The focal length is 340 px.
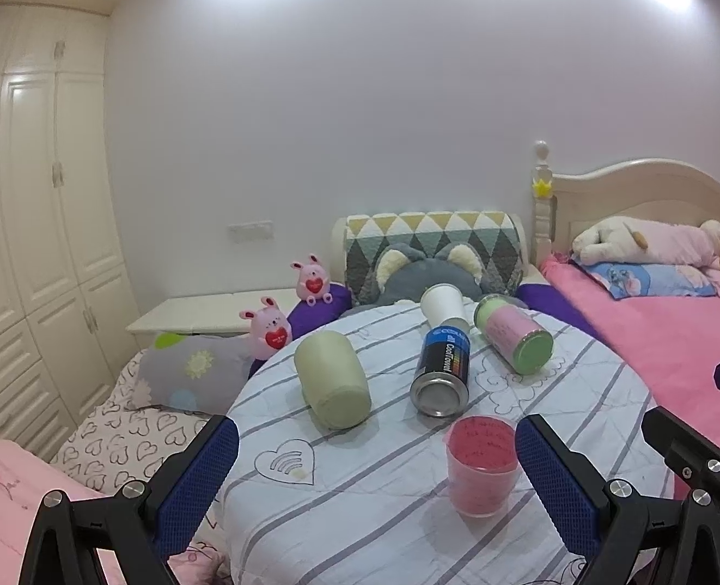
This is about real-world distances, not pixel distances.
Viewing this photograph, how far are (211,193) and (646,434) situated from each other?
166.9cm

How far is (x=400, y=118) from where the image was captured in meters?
1.196

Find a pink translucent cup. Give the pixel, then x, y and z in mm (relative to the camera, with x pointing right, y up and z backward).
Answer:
(482, 465), at (90, -127, -212)

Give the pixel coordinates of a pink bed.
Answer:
[709, 333]

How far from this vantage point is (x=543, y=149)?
110.8 centimetres

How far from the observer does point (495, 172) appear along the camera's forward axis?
1212 millimetres

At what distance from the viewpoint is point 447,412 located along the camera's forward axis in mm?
337

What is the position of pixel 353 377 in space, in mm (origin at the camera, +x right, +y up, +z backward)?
(-7, -90, -352)

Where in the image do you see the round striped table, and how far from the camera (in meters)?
(382, 550), 0.201 meters

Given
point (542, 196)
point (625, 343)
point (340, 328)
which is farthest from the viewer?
point (542, 196)

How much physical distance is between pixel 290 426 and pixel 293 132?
126.1 cm

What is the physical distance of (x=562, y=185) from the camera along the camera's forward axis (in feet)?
3.713

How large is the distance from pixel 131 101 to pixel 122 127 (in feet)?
0.521

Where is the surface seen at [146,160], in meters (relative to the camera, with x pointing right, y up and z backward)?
(-1.127, 0.720, -1.416)

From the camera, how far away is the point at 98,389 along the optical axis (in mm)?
1406

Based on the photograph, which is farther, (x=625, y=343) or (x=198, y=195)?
(x=198, y=195)

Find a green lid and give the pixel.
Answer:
(534,353)

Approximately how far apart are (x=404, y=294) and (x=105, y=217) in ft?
5.740

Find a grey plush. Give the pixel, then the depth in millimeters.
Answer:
(426, 273), 1062 millimeters

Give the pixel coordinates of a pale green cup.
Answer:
(333, 379)

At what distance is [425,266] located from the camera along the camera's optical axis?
1.078 meters

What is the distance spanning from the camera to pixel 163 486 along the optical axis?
0.065 meters

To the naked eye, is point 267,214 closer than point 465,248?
No
